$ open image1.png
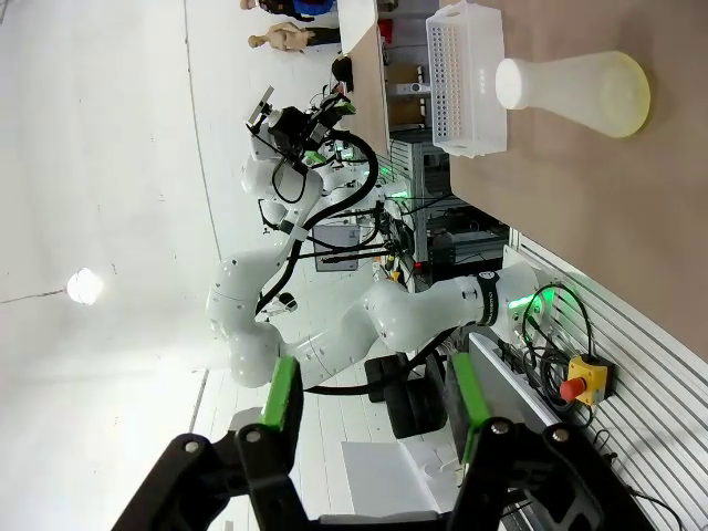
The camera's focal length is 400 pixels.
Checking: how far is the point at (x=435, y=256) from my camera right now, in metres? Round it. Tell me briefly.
Roughly 2.1 m from the viewpoint.
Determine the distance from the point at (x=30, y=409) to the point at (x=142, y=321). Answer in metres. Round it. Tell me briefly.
Just about 1.7 m.
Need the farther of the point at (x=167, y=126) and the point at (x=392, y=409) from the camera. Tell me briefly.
the point at (x=167, y=126)
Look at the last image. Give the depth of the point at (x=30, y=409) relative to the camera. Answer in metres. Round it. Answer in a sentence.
Its depth is about 2.5 m.
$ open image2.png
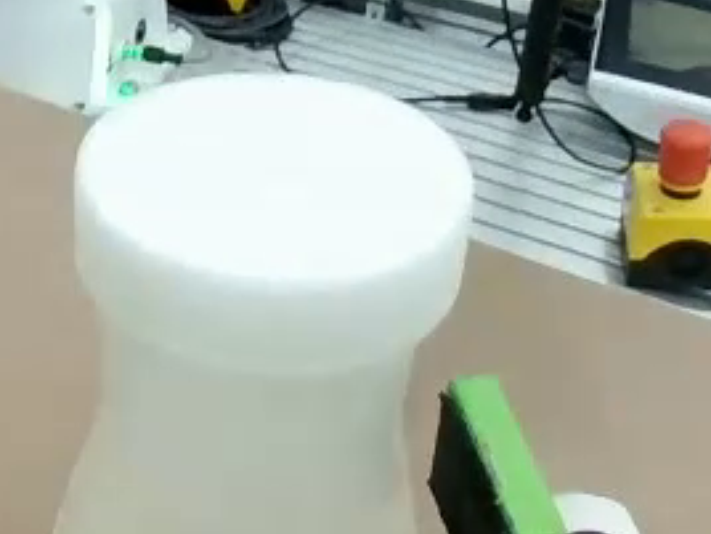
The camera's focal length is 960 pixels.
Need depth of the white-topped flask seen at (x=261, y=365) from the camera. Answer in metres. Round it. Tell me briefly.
Roughly 0.1 m.
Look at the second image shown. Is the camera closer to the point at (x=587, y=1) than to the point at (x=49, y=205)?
No
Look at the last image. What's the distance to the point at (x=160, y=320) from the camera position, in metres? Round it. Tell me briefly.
Somewhere near 0.1 m.
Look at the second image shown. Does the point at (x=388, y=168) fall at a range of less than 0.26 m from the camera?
Yes
